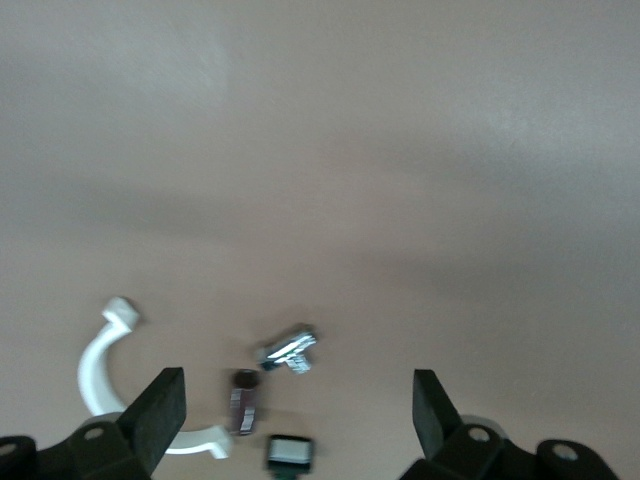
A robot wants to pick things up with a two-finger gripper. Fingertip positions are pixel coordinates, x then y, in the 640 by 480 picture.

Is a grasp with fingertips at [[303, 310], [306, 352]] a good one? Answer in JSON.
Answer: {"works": false, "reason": "finger_hits_object"}

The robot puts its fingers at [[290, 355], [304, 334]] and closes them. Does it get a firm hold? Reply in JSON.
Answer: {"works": false, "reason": "too_narrow"}

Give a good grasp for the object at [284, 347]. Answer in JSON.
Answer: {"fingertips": [[253, 340], [319, 349]]}

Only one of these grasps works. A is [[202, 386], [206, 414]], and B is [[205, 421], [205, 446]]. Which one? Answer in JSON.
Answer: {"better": "B", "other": "misses"}

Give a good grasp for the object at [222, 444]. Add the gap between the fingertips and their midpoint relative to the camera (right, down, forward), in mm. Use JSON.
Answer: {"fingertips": [[172, 436], [237, 435]], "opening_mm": 71, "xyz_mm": [-129, 209, 420]}

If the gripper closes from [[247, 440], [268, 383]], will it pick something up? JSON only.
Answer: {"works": false, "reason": "slips"}

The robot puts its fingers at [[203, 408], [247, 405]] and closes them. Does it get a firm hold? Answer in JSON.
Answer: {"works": false, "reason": "finger_hits_object"}

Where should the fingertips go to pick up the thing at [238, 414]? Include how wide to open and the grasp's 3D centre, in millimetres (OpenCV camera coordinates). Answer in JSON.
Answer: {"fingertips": [[224, 398], [270, 398]], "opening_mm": 48, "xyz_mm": [-79, 161, 403]}

